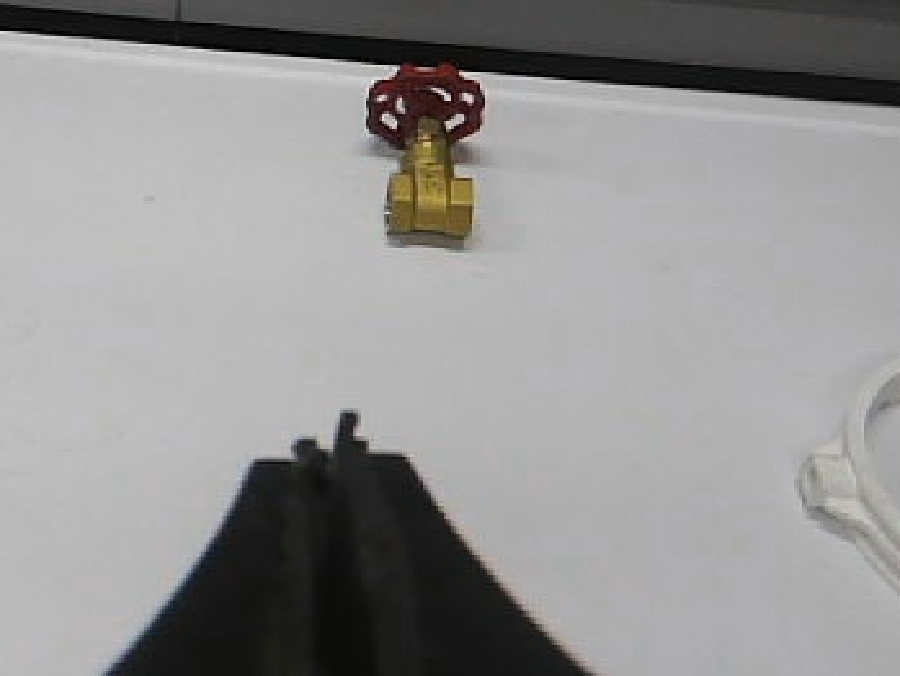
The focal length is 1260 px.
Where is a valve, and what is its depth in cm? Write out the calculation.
Location: (426, 107)
Endpoints: (425, 68), (425, 230)
Apparent size = 230 - 68 = 162 px
Real size ≈ 7.1 cm
Depth = focal length × real size / apparent size = 1260 × 7.1 / 162 = 55.2 cm
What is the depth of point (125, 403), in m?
0.441
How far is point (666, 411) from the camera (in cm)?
46.4
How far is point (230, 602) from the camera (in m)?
0.095
